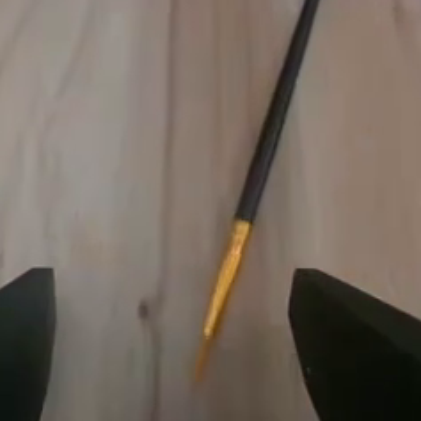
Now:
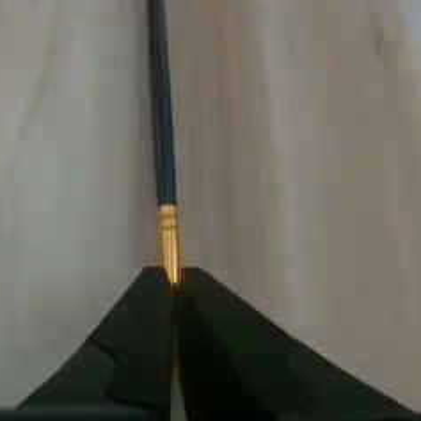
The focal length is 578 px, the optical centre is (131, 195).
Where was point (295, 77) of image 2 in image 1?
[318, 46]
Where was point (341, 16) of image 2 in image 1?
out of view
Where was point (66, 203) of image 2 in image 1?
[103, 152]
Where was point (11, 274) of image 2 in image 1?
[53, 211]
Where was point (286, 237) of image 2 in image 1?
[308, 187]
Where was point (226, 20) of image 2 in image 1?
out of view
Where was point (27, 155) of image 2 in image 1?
[68, 109]
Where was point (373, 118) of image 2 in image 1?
[393, 84]
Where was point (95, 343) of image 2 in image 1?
on the gripper
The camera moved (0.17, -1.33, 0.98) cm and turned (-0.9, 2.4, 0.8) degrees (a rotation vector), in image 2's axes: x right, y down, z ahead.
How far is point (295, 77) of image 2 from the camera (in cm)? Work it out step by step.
In image 1: (318, 46)
Lens distortion: small
Corrected for the turn = (318, 46) rotated by (0.9, -2.4, -0.8) degrees = (290, 36)
Parallax in y = 36 - 77 = -41 px
Pixels from centre = 36 - 195 = -159 px
Depth = (focal length · move down - pixels from centre · move ahead) / parallax = (578 · (-1.33) - (-159) · 0.98) / (-41) = (-768.74 - (-155.82)) / (-41) = -612.92 / (-41) = 14.9 cm
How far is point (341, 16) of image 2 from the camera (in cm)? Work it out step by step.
In image 1: out of view, so can't triangulate
Depth ≈ 16.1 cm
